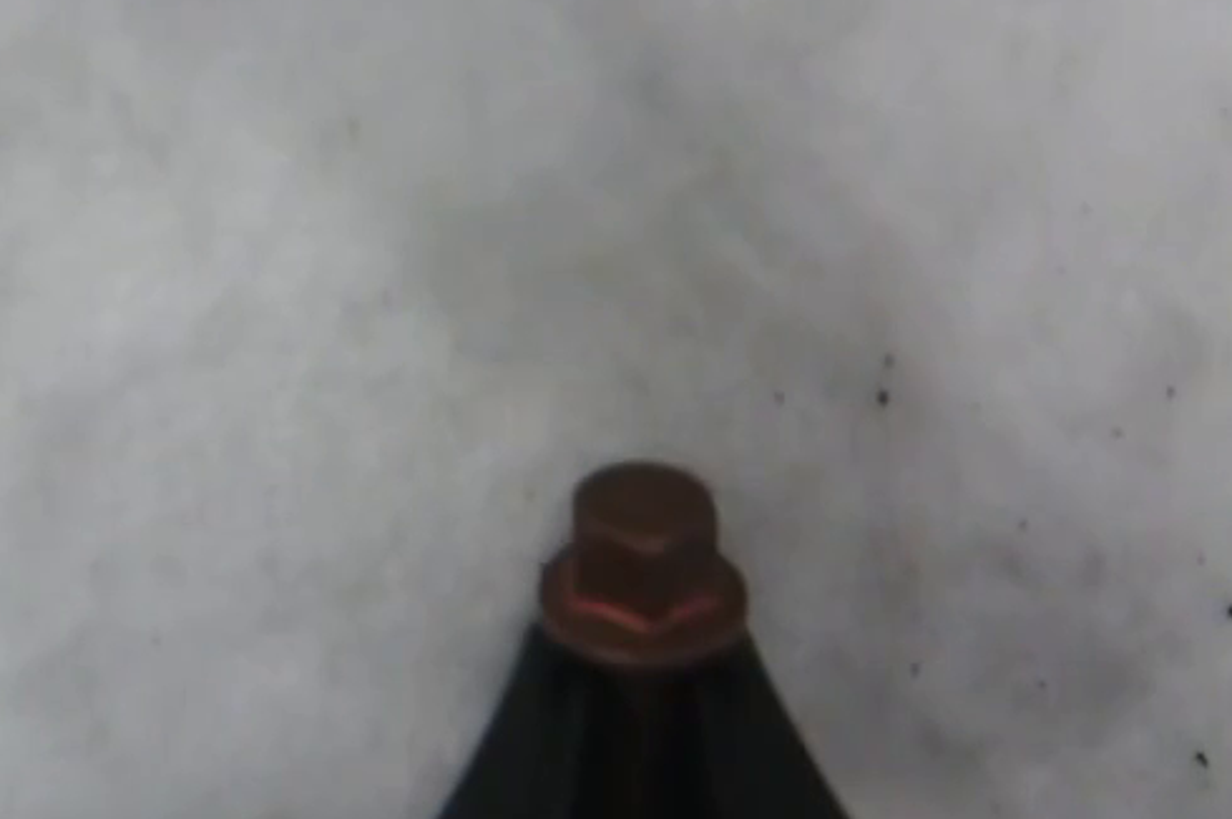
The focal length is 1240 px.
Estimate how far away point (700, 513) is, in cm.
9.8
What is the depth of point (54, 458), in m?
0.114
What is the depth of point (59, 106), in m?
0.109
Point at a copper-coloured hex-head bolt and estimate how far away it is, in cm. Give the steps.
Location: (637, 596)
Endpoints: (643, 463), (643, 669)
Size in pixels = 669 - 463 = 206 px
Physical size ~ 1.7 cm
Distance = focal length * physical size / size in pixels = 1240 * 1.7 / 206 = 10.2 cm
